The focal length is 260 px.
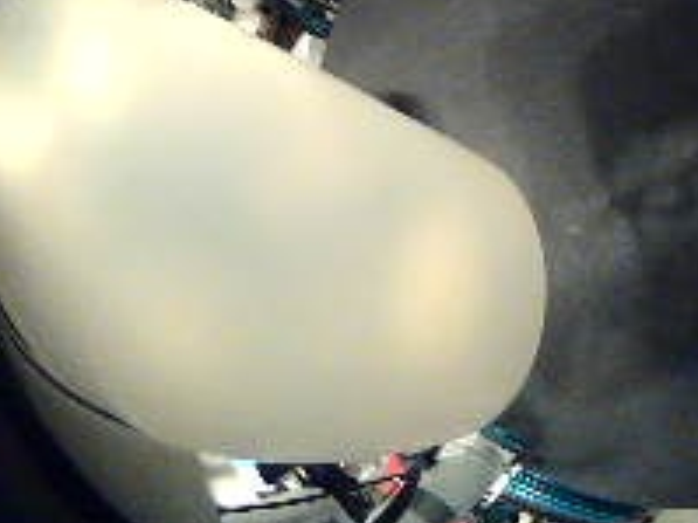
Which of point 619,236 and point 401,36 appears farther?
point 401,36

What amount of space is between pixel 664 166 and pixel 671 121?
0.037 metres

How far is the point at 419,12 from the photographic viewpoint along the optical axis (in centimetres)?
26.3

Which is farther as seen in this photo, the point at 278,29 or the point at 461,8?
the point at 278,29

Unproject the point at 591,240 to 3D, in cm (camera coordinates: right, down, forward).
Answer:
(18.8, 0.1, 15.8)

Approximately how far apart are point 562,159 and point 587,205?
1.80 inches

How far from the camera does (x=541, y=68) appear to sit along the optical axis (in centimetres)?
14.9

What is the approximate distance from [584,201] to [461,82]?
0.633ft

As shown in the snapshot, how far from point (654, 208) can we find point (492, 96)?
0.190m

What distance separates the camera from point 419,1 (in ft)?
0.852

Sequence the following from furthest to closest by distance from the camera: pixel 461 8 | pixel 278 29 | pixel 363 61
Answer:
pixel 278 29, pixel 363 61, pixel 461 8

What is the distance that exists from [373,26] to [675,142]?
0.504 metres

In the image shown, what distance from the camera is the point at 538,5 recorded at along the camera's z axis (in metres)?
0.125

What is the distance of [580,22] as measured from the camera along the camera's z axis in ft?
0.331

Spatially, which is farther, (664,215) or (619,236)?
(619,236)

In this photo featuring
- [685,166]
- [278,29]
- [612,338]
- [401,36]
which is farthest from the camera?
[278,29]

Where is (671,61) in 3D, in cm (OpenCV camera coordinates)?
(23.1, -12.1, 5.2)

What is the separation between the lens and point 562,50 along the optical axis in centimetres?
12.6

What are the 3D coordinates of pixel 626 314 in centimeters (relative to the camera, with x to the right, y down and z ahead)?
(20.4, 6.9, 14.4)

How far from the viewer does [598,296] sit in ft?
0.533

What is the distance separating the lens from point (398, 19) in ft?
0.997

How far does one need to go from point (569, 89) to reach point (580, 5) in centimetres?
9.3

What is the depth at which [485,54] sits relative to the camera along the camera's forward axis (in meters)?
0.195
